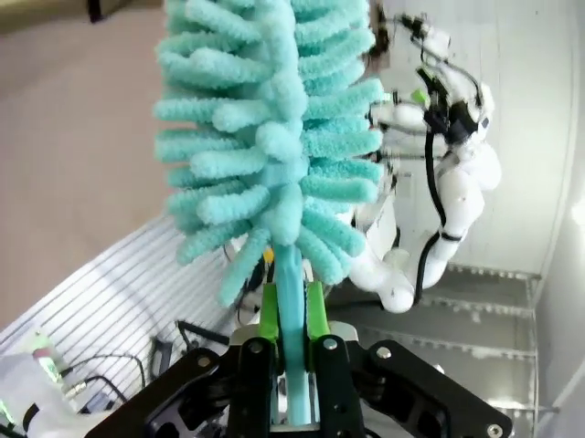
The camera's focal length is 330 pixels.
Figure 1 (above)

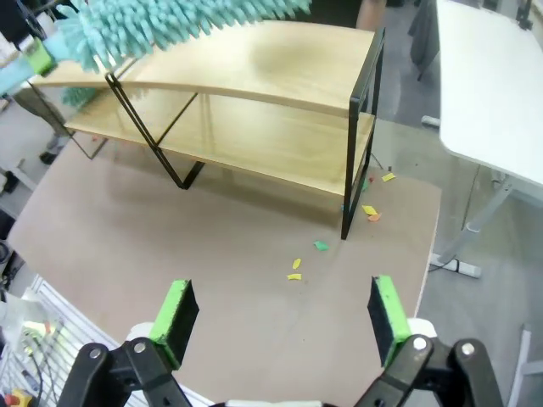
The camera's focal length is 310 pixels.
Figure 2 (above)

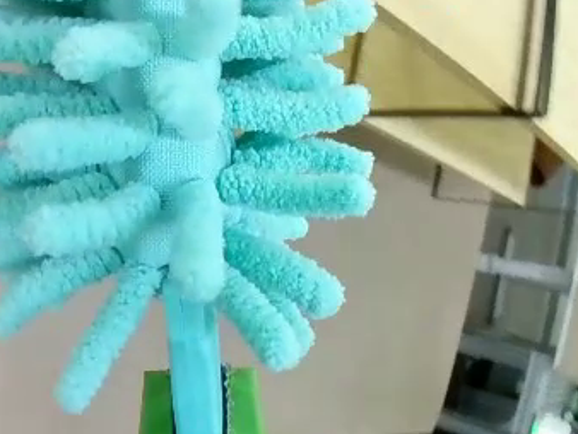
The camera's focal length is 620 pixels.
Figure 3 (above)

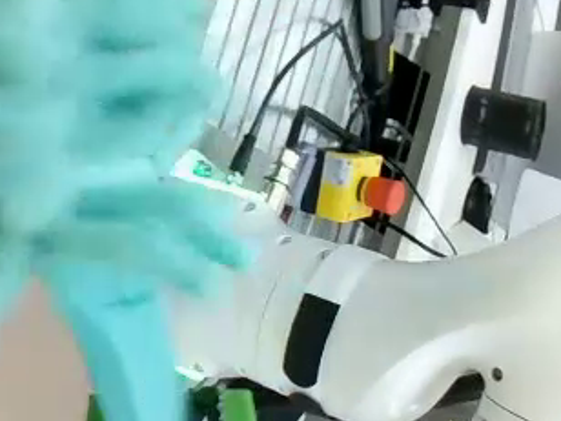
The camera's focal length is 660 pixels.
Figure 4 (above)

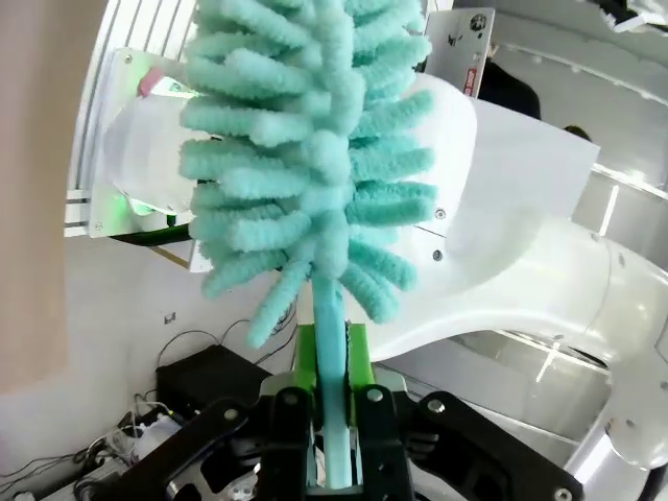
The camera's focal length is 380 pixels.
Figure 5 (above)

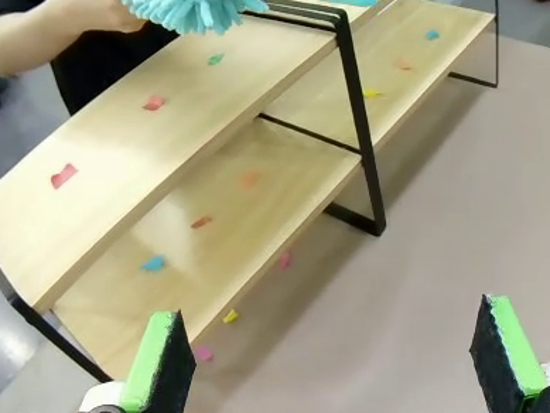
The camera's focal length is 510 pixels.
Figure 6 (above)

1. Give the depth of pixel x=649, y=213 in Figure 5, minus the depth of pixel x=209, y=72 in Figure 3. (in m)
1.78 m
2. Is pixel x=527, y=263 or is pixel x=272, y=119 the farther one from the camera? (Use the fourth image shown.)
Pixel x=272, y=119
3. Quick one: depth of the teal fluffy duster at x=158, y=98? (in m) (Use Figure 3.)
0.09 m
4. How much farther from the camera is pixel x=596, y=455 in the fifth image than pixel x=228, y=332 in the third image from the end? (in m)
1.78 m
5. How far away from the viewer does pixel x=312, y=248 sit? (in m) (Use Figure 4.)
0.43 m
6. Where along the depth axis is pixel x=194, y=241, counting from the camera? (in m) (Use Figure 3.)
0.10 m
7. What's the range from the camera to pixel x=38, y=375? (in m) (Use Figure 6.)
1.81 m
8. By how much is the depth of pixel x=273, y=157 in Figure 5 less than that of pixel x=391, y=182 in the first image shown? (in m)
2.61 m
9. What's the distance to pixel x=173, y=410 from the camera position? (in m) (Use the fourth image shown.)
0.11 m
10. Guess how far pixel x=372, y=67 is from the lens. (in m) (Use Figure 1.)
2.15 m
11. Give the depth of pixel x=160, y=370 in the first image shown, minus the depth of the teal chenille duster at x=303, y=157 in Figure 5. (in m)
0.71 m
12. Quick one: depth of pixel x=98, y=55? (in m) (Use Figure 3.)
0.09 m
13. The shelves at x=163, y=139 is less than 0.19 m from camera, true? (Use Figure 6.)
No
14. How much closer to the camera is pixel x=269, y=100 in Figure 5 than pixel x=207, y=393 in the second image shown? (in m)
0.40 m
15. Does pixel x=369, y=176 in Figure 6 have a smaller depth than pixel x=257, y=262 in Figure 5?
No
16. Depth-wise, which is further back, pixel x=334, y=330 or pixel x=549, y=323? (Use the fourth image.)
Pixel x=334, y=330
